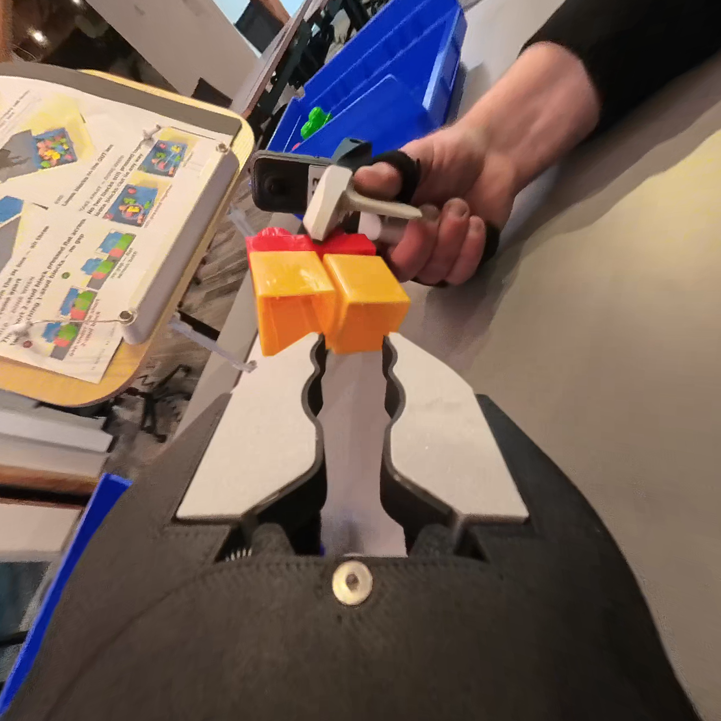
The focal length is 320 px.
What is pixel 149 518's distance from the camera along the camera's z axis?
2.38 inches

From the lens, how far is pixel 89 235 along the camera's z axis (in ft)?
0.922

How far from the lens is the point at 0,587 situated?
3657 mm

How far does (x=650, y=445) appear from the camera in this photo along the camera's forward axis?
0.162m

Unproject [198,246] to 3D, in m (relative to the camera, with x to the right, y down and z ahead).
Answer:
(-0.152, -0.106, 0.294)

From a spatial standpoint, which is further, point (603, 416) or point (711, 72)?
point (711, 72)

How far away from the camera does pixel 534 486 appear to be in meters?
0.068

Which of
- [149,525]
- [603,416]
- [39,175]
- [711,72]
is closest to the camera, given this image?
[149,525]

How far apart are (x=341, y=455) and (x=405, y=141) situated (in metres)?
0.365

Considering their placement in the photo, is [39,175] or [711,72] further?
[39,175]

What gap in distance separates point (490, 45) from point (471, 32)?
0.085 meters

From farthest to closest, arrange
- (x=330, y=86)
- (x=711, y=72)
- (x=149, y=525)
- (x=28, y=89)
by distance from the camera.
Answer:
(x=330, y=86), (x=28, y=89), (x=711, y=72), (x=149, y=525)

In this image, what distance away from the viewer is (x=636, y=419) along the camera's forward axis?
169 mm

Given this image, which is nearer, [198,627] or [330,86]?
[198,627]

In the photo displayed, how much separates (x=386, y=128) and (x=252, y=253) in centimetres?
32.2

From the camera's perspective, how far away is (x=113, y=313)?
262mm

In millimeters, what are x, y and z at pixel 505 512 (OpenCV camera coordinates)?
(29, 30, 63)

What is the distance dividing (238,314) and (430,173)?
45.6cm

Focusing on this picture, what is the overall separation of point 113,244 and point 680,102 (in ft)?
1.490

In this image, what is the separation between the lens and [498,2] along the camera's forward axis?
449 mm

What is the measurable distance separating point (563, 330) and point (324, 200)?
171 mm

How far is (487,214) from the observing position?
0.784 ft

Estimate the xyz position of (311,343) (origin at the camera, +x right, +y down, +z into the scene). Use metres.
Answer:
(-0.018, -0.006, 0.116)
